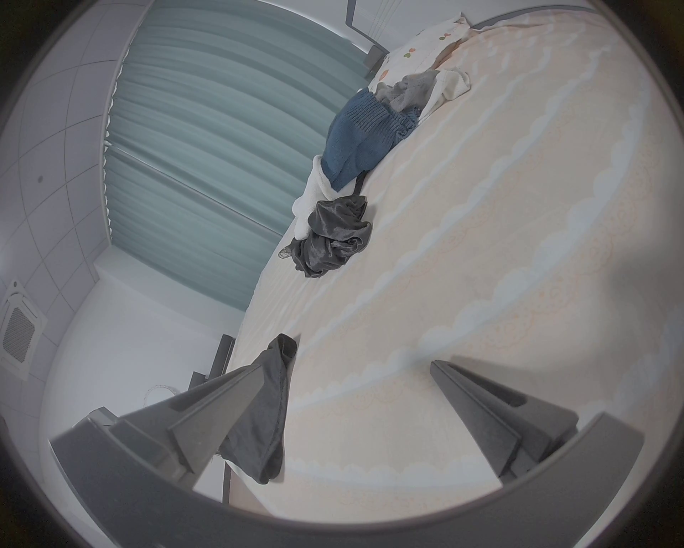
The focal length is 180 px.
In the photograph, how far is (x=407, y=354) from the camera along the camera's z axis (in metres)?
0.118

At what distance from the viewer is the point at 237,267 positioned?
208.3 cm

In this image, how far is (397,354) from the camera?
0.410 ft

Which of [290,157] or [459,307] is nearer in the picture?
[459,307]

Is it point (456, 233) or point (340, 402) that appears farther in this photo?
point (340, 402)

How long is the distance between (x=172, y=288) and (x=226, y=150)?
2.131 m

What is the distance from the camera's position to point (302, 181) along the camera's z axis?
1462mm

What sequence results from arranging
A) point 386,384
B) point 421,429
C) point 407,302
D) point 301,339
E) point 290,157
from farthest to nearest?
point 290,157, point 301,339, point 407,302, point 386,384, point 421,429

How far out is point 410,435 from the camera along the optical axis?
85mm

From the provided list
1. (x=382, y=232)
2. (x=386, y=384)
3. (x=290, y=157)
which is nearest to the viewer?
(x=386, y=384)

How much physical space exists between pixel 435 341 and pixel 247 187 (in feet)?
5.993

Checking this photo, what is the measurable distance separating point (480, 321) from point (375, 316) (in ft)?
0.297

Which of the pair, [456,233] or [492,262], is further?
[456,233]

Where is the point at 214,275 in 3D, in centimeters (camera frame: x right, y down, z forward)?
(-168.1, 1.5, 214.8)

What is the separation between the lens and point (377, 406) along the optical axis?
0.379 ft

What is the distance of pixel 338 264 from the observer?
0.263 m

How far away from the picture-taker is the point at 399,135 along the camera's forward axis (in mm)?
282

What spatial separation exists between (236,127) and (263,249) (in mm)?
1218

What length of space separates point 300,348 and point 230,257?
2.138m

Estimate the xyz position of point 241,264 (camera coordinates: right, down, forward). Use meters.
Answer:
(-1.209, -0.119, 2.056)

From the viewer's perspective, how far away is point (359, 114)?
0.259 metres

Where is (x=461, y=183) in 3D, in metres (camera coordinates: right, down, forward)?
(0.105, -0.079, 0.135)

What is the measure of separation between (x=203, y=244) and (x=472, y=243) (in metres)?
2.427
